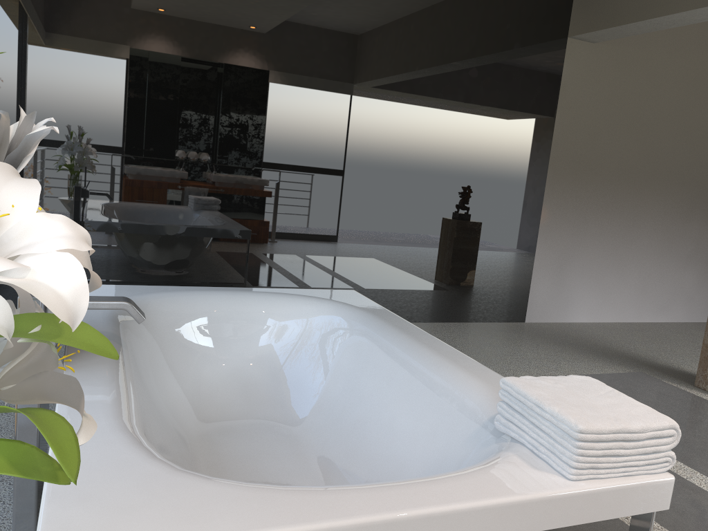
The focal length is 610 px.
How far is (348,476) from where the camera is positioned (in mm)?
2154

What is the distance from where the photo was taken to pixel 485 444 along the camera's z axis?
1681 millimetres

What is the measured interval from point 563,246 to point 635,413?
392cm

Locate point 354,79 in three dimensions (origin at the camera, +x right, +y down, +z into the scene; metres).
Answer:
(0.00, -1.24, 4.21)

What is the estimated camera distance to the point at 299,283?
432cm

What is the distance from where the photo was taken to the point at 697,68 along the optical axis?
5.39 metres

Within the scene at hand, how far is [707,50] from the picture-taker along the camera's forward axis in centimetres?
540

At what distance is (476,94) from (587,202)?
1.43 metres

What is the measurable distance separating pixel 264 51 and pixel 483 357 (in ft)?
7.99

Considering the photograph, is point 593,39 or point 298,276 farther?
point 593,39

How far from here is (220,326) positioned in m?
2.74

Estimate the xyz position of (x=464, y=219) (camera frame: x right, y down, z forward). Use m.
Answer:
(0.86, -0.31, 4.75)

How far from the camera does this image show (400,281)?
182 inches

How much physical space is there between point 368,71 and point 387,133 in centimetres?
45

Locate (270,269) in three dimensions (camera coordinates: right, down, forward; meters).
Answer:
(-0.57, 0.07, 4.22)

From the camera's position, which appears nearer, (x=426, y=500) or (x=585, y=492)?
(x=426, y=500)

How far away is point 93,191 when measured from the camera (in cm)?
371

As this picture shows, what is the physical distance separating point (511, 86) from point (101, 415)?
4.11 meters

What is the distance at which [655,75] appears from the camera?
522cm

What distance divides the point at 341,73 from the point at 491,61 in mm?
1213

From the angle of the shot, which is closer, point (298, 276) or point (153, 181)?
point (153, 181)

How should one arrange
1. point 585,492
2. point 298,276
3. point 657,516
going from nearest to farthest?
point 585,492 → point 657,516 → point 298,276

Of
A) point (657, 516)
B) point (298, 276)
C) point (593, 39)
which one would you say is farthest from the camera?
point (593, 39)
